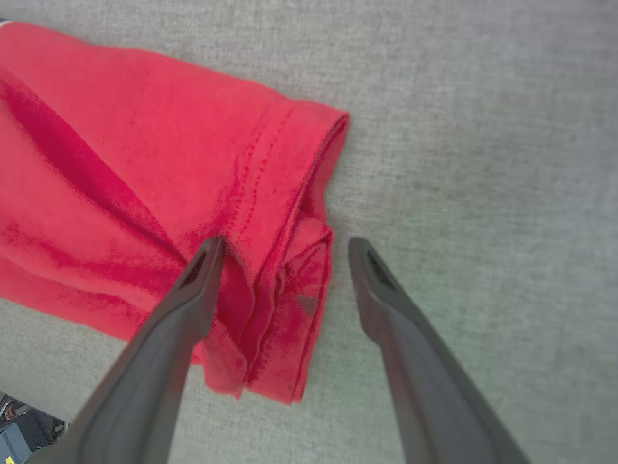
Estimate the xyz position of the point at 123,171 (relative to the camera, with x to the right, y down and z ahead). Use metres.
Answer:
(-0.070, -0.023, 0.112)

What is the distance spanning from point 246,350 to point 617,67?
5.86 inches

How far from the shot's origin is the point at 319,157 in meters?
0.101

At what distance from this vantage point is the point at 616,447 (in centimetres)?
10.7

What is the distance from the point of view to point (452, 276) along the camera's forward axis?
10.7 cm

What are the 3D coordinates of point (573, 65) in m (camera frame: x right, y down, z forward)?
(0.079, -0.050, 0.096)

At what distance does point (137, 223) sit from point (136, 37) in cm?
7.3

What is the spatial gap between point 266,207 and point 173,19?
0.083 meters

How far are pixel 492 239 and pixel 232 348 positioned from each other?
0.315 ft

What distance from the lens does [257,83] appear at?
10.3cm

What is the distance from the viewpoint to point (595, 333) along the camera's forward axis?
103 mm

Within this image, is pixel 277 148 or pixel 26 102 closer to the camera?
pixel 277 148

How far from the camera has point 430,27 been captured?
0.328 ft

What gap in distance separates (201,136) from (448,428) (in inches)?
4.01

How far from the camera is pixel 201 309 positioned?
8.1cm

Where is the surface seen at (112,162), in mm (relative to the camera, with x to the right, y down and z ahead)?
(-74, -26, 112)

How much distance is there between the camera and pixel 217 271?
0.310 feet

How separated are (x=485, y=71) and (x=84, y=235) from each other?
158mm

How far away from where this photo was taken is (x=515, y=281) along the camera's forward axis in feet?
0.343
